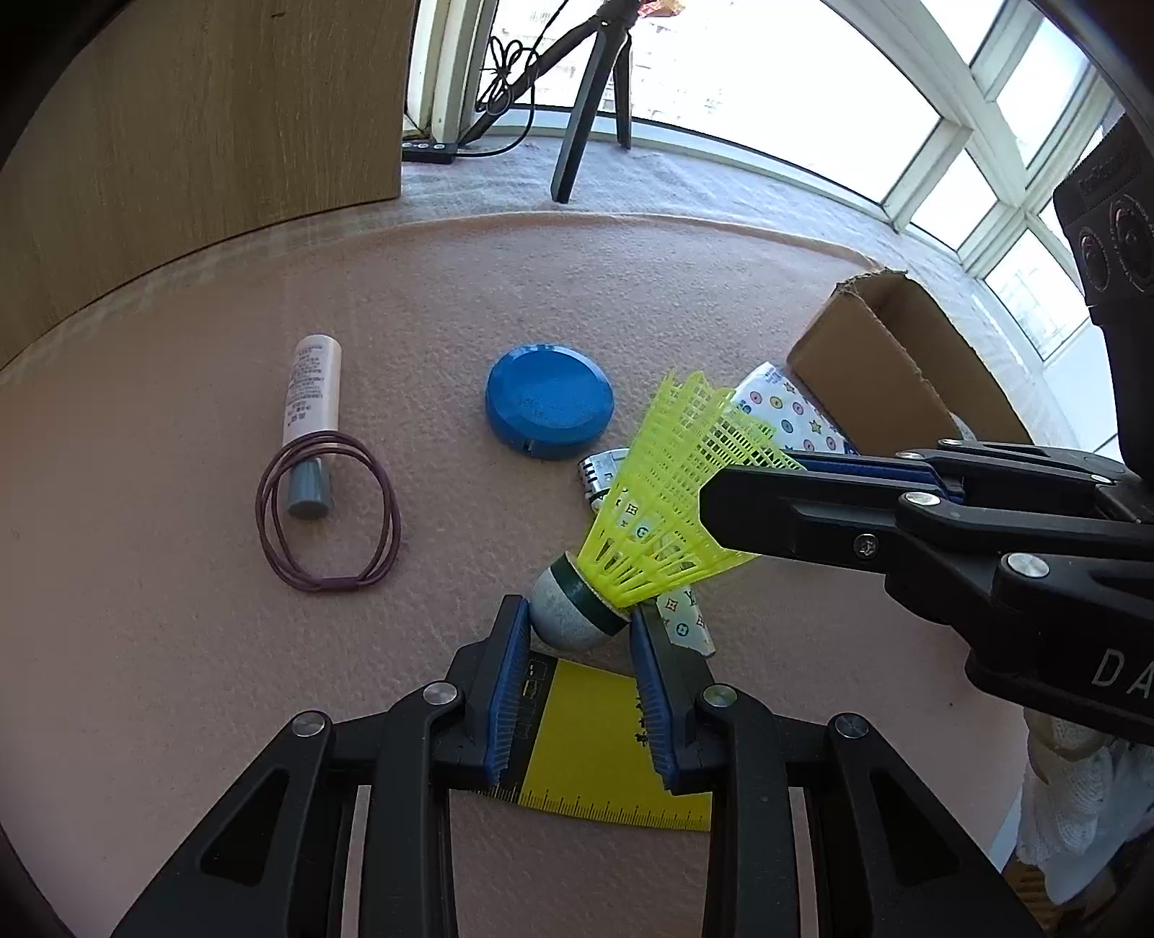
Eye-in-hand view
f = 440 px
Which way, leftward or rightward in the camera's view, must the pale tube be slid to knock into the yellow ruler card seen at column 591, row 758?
rightward
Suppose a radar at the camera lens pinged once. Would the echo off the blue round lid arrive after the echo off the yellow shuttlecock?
yes
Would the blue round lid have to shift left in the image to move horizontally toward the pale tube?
yes
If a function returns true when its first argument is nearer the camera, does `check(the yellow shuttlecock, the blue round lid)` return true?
yes
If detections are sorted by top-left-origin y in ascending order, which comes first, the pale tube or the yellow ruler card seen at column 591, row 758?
the pale tube
